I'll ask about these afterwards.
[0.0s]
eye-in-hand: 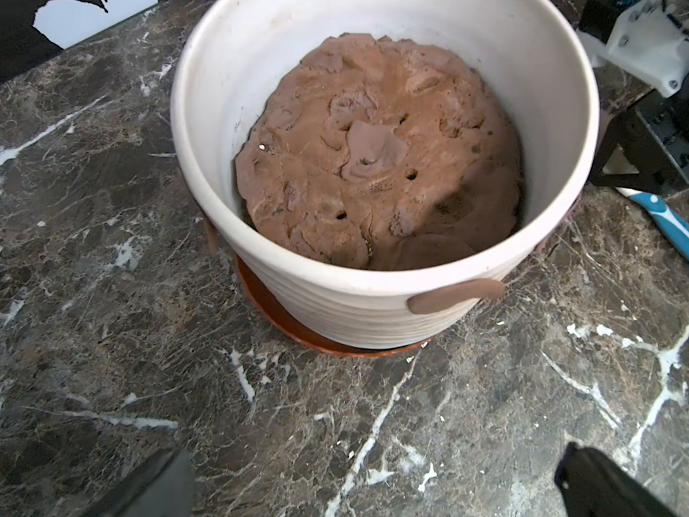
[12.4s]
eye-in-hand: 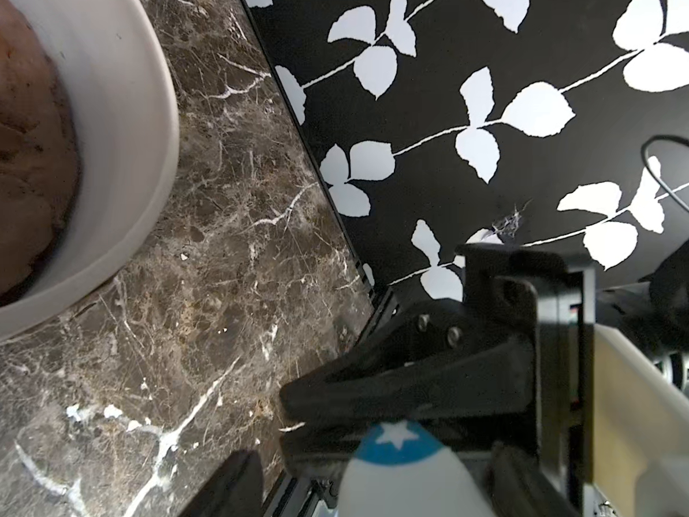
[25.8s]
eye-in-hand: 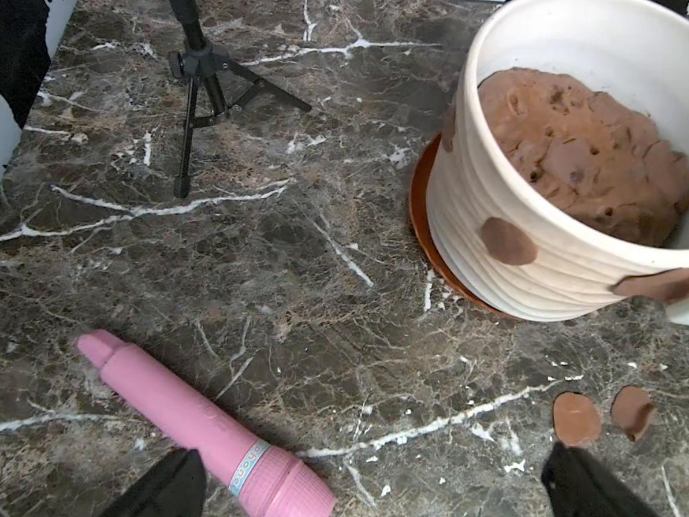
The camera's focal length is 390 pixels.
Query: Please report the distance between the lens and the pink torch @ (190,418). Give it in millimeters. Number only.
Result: 299
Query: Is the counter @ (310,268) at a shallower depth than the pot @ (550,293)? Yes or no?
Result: No
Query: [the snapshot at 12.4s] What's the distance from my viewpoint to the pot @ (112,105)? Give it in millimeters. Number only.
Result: 205
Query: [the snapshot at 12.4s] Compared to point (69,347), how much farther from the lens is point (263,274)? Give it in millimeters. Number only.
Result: 192
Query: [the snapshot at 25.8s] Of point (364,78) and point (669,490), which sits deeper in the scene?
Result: point (364,78)
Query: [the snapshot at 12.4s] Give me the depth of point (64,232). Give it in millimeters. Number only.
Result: 208
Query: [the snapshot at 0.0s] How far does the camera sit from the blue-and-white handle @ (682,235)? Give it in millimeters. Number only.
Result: 308
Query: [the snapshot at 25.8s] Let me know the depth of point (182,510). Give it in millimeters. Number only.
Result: 92
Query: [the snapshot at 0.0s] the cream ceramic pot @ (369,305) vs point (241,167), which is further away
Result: point (241,167)
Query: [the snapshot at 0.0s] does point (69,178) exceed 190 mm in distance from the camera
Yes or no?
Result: Yes
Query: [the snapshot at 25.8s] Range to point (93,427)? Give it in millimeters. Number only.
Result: 329
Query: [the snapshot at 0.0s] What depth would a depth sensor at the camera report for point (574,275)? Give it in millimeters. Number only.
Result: 320
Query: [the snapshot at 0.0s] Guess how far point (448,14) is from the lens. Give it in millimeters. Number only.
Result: 222
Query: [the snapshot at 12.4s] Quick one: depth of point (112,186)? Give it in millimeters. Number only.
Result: 197
